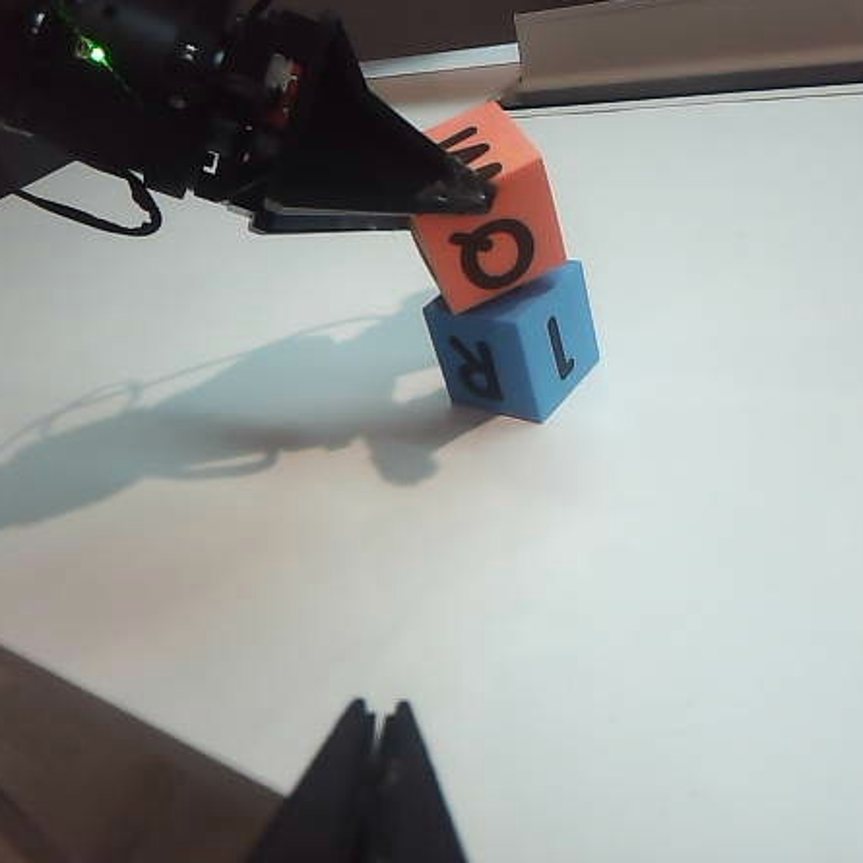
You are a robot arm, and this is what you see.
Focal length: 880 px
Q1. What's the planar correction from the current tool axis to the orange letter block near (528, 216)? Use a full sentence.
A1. In the tool frame, pointing the fingers straight at the orange letter block near (528, 216) calls for a shift of 2.8 centimeters to the right and 3.8 centimeters down.

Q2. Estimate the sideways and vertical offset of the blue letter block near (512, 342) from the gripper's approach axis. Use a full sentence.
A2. The in-plane displacement from the gripper axis to the blue letter block near (512, 342) amounts to 2.3 centimeters to the right and 8.4 centimeters down.

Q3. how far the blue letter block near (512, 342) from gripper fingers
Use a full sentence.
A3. The Euclidean distance from the gripper fingertips to the blue letter block near (512, 342) is 26.3 centimeters.

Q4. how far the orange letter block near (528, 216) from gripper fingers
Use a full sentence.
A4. The Euclidean distance from the gripper fingertips to the orange letter block near (528, 216) is 26.9 centimeters.

